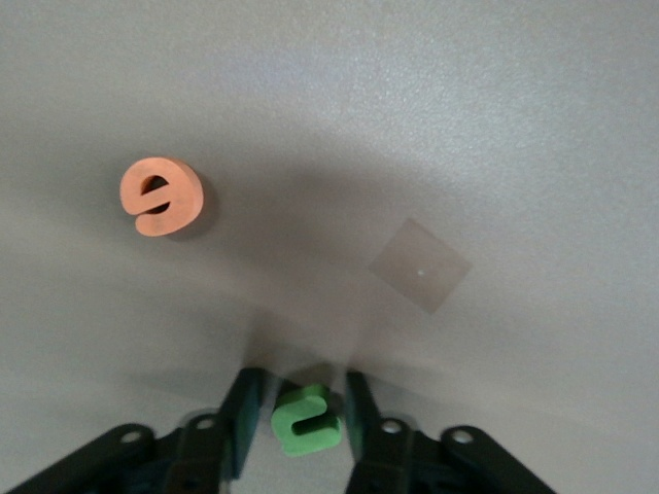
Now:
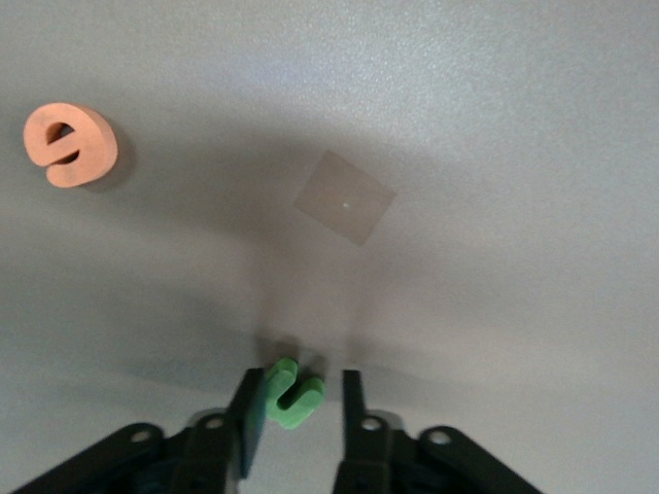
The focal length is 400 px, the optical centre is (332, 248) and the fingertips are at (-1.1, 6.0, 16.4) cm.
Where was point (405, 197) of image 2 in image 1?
[481, 269]
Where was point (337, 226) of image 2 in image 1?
[409, 293]
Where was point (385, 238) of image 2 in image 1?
[456, 307]
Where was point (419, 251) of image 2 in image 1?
[490, 324]
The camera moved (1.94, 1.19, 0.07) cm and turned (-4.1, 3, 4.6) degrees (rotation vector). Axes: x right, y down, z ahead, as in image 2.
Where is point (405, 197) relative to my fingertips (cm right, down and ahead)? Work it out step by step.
Match in image 1: (481, 269)
Lens distortion: small
With the camera's turn undone = (481, 269) rotated by (4.1, -3, -4.6) degrees = (458, 229)
Disparity in x = 458 - 405 = 53 px
Pixels from centre = 458 - 332 = 126 px
Depth = (focal length * move right - pixels from centre * move ahead) / disparity = (400 * 1.94 - 126 * 0.07) / 53 = (776 - 8.82) / 53 = 767.18 / 53 = 14.5 cm
Right of the camera = (x - centre x) * depth / focal length = (405 - 332) * 14.5 / 400 = 2.6 cm
Down from the camera = (y - centre y) * depth / focal length = (197 - 248) * 14.5 / 400 = -1.8 cm
From the fingertips = (right, down, depth) - fingertips = (2.6, -1.8, 14.5) - (-1.1, 6.0, 16.4) = (3.7, -7.8, -1.9) cm
Would the fingertips close on that exact spot? no
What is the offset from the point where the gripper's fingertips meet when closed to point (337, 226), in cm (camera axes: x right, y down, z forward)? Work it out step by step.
Match in image 1: (409, 293)
Lens distortion: small
With the camera's turn undone = (409, 293) rotated by (4.1, -3, -4.6) degrees = (389, 259)
Disparity in x = 389 - 337 = 52 px
Pixels from centre = 389 - 332 = 57 px
Depth = (focal length * move right - pixels from centre * move ahead) / disparity = (400 * 1.94 - 57 * 0.07) / 52 = (776 - 3.99) / 52 = 772.01 / 52 = 14.8 cm
Right of the camera = (x - centre x) * depth / focal length = (337 - 332) * 14.8 / 400 = 0.2 cm
Down from the camera = (y - centre y) * depth / focal length = (226 - 248) * 14.8 / 400 = -0.8 cm
From the fingertips = (right, down, depth) - fingertips = (0.2, -0.8, 14.8) - (-1.1, 6.0, 16.4) = (1.3, -6.8, -1.6) cm
Would the fingertips close on that exact spot? no
